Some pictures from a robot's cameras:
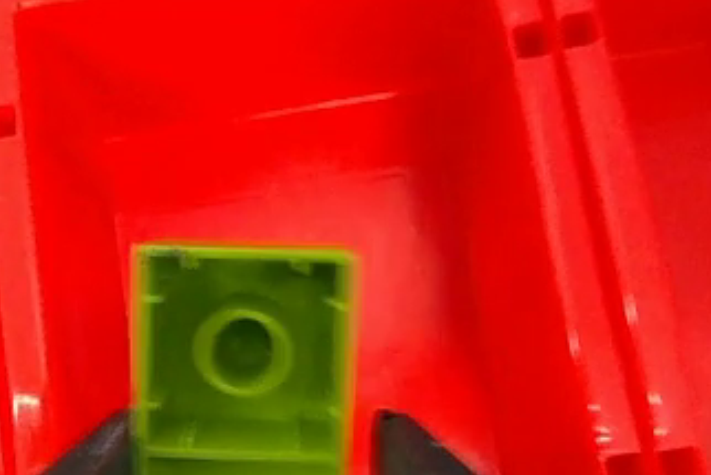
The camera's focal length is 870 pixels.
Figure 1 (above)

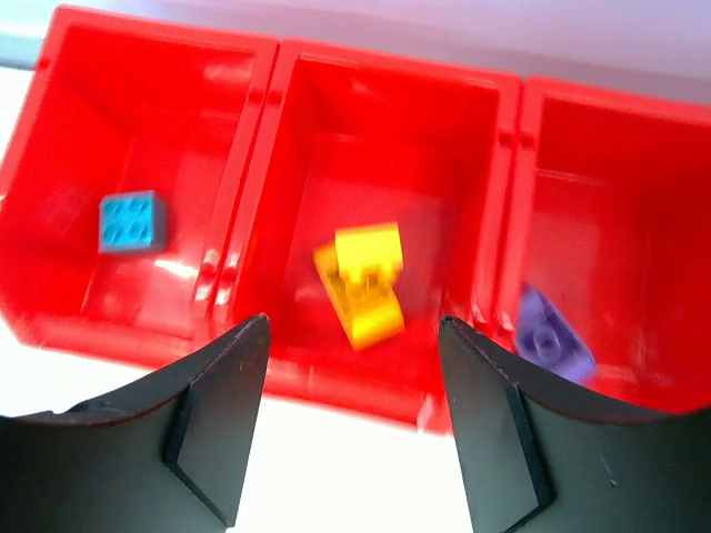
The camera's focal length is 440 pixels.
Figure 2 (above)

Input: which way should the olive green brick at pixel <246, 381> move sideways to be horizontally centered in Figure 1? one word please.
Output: right
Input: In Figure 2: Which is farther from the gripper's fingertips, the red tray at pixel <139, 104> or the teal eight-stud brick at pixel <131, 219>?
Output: red tray
